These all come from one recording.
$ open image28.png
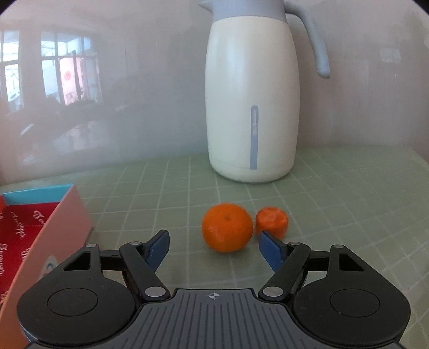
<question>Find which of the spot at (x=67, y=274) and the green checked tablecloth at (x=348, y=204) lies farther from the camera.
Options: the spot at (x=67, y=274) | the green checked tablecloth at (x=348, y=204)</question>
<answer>the green checked tablecloth at (x=348, y=204)</answer>
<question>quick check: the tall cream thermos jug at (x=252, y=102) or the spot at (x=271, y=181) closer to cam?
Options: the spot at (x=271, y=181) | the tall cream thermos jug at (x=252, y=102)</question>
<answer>the tall cream thermos jug at (x=252, y=102)</answer>
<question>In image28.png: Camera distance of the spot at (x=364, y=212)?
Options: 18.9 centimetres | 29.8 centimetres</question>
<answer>18.9 centimetres</answer>
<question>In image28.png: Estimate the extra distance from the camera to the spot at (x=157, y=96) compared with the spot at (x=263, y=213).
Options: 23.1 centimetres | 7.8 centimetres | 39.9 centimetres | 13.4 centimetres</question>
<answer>13.4 centimetres</answer>
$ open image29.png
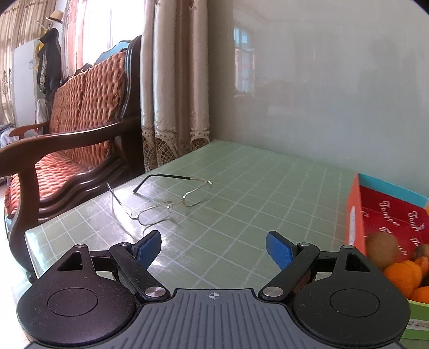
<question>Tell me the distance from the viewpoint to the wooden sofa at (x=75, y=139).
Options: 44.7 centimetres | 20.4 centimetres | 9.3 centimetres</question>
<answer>44.7 centimetres</answer>
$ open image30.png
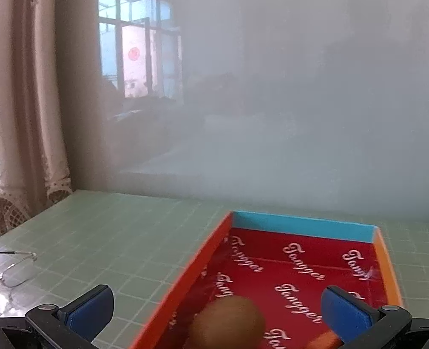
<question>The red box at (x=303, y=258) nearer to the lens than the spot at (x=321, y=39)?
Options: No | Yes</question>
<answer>Yes</answer>
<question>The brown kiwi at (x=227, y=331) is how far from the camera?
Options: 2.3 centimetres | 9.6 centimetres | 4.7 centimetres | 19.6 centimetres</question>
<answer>19.6 centimetres</answer>
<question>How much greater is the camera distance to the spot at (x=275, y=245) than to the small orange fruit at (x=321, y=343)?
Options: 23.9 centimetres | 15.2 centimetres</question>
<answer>15.2 centimetres</answer>
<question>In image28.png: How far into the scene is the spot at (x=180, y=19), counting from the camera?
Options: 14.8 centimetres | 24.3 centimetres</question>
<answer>24.3 centimetres</answer>
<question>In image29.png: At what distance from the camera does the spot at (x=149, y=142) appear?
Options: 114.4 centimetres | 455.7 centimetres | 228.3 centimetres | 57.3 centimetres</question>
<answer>57.3 centimetres</answer>
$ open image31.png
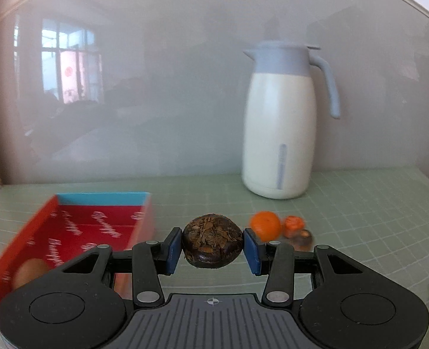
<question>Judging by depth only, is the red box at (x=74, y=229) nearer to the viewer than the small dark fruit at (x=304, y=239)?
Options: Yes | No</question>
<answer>No</answer>
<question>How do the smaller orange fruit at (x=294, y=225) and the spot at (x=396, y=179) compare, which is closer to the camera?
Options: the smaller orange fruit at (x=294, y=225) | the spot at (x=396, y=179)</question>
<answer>the smaller orange fruit at (x=294, y=225)</answer>
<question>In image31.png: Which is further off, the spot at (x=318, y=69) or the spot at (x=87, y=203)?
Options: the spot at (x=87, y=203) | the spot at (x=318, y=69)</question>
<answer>the spot at (x=318, y=69)</answer>
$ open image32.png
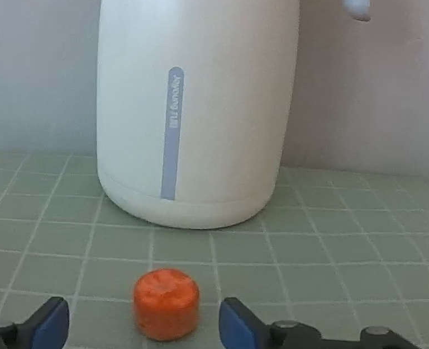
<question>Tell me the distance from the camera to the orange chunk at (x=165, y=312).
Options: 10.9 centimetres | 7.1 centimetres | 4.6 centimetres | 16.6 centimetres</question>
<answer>16.6 centimetres</answer>
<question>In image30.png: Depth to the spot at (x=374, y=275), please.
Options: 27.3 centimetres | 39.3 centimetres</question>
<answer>27.3 centimetres</answer>
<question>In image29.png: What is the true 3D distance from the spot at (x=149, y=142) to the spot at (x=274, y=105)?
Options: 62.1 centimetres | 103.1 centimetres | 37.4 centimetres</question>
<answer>37.4 centimetres</answer>
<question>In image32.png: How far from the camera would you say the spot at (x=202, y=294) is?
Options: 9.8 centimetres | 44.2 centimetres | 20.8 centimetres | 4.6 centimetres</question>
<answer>20.8 centimetres</answer>
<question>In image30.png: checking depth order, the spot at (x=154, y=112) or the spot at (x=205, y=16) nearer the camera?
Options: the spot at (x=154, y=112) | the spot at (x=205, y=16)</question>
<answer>the spot at (x=205, y=16)</answer>
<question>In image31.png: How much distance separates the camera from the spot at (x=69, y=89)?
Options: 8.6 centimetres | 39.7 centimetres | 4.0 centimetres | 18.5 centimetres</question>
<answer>39.7 centimetres</answer>
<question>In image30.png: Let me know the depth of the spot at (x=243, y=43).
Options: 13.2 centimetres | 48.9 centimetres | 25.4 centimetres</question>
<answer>48.9 centimetres</answer>
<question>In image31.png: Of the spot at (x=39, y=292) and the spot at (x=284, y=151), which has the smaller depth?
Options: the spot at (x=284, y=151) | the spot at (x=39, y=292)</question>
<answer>the spot at (x=39, y=292)</answer>
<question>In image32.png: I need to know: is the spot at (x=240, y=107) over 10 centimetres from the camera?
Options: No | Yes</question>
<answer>Yes</answer>
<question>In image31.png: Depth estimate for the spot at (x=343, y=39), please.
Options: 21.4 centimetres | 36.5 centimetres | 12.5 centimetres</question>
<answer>36.5 centimetres</answer>
